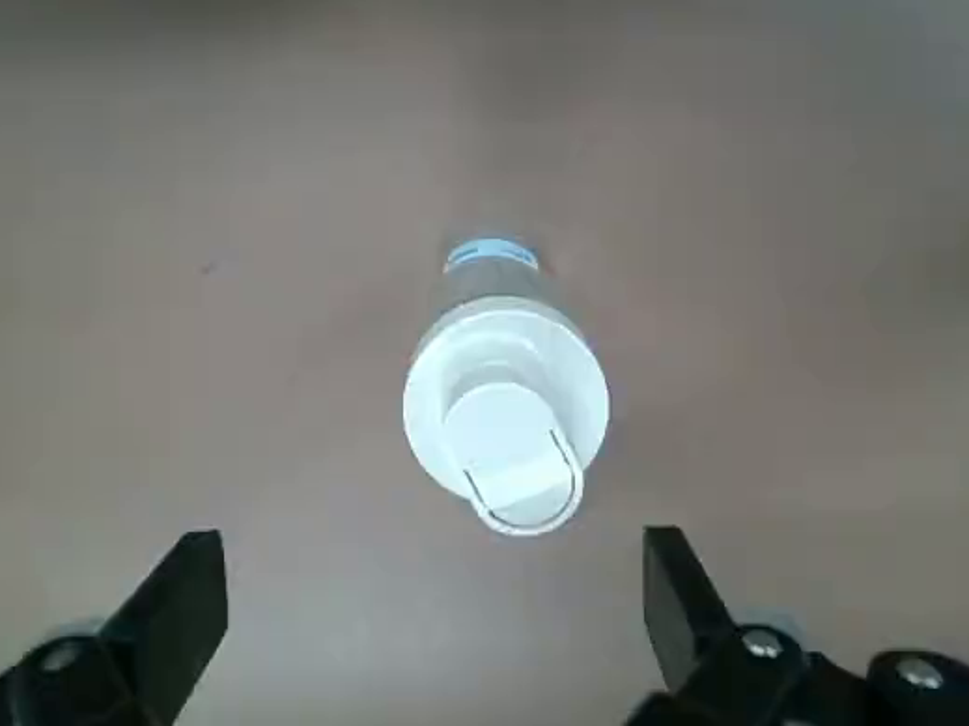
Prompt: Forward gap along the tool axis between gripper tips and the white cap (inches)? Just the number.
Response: 0.7

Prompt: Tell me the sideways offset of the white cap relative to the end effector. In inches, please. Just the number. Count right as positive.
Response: 0.6

